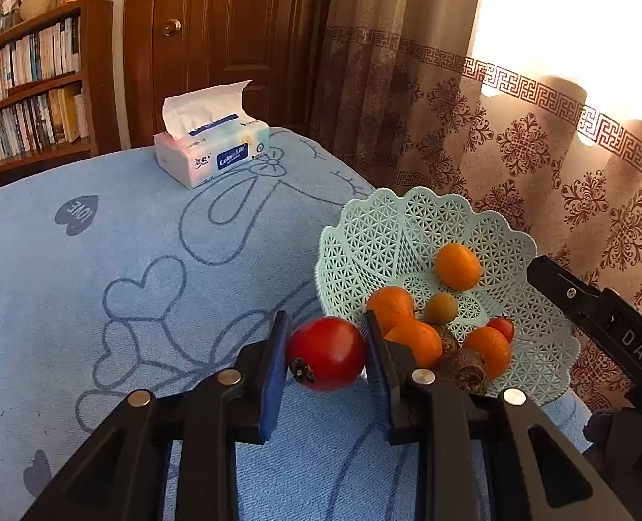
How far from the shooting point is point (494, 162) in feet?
1.793

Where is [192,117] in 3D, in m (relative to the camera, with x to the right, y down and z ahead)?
(-0.157, -0.170, 0.316)

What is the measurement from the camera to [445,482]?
0.147 feet

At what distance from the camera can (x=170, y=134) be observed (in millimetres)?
301

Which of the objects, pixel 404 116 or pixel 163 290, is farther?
pixel 404 116

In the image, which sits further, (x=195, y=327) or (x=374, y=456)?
(x=195, y=327)

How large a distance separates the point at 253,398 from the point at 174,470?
11.1 cm

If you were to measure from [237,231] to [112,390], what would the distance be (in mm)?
181

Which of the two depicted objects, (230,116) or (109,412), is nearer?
(109,412)

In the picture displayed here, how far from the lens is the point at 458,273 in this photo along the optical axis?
24.1cm

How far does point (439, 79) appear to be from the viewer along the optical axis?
70.0cm

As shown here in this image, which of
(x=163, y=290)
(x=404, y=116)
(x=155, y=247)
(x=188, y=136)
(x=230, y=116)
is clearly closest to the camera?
(x=163, y=290)

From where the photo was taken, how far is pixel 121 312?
0.197m

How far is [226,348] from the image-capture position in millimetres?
197

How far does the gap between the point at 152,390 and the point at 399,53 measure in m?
0.932

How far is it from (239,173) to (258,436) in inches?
13.21

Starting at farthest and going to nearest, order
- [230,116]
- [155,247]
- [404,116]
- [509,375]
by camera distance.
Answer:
[404,116] → [230,116] → [155,247] → [509,375]

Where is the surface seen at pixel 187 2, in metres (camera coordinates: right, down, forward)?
(-0.507, -0.945, 0.737)

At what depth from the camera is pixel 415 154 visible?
2.833 feet

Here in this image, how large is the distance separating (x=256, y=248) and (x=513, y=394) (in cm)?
23.5

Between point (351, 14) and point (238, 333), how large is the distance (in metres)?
0.924

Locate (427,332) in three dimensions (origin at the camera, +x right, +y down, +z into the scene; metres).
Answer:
(0.061, 0.042, 0.166)

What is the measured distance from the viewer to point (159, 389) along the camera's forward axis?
16.4cm
